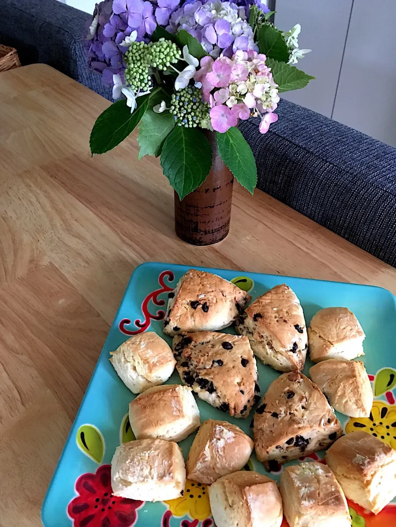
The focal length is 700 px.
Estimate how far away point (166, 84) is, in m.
0.692
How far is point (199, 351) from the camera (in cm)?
70.4
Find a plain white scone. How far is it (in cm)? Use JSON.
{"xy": [148, 470], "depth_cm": 61.5}
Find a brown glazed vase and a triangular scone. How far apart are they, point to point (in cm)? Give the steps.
Brown glazed vase: pixel (206, 204), depth ~ 81.3 cm
Triangular scone: pixel (292, 421), depth ~ 64.6 cm
Difference in the image plane ~ 22.7 cm
Depth difference = 81.3 - 64.6 = 16.7 cm
Straight-line distance = sqrt(difference in the image plane**2 + depth difference**2) = sqrt(22.7**2 + 16.7**2) = 28.2 cm
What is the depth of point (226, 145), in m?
0.708
